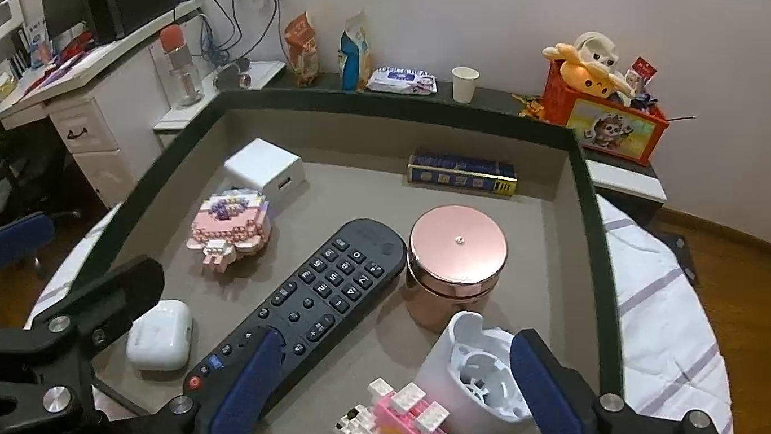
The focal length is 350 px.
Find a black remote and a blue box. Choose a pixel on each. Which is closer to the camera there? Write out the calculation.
Black remote: pixel (316, 297), depth ≈ 17.8 cm
Blue box: pixel (462, 172), depth ≈ 24.2 cm
Depths: 17.8 < 24.2
Closer to the camera: black remote
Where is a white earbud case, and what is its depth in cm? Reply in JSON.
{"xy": [161, 336], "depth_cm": 15.6}
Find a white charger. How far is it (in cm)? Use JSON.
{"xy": [265, 170], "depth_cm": 22.8}
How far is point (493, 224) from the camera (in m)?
0.161
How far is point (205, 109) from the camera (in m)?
0.231
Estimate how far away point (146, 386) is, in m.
0.155
